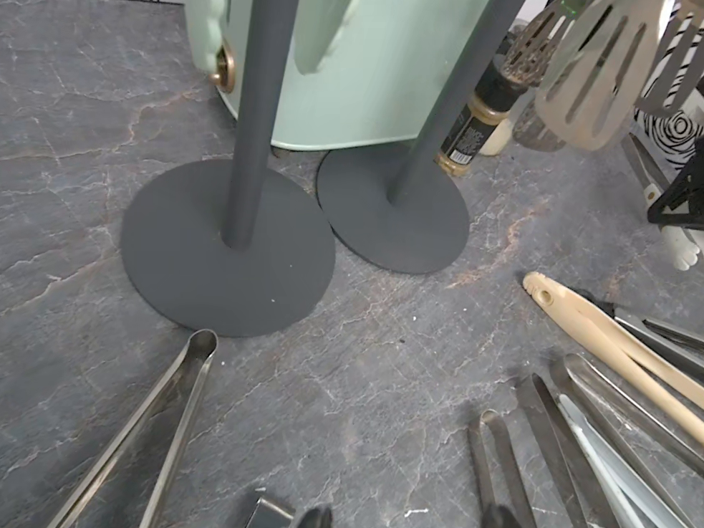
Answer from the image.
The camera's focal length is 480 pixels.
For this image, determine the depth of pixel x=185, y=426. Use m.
0.272 m
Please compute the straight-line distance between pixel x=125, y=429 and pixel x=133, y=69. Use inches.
10.9 in
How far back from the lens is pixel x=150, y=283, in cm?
31.6 cm
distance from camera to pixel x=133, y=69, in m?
0.409 m
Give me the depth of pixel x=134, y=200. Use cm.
34.4 cm
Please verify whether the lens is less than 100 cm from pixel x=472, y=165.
Yes
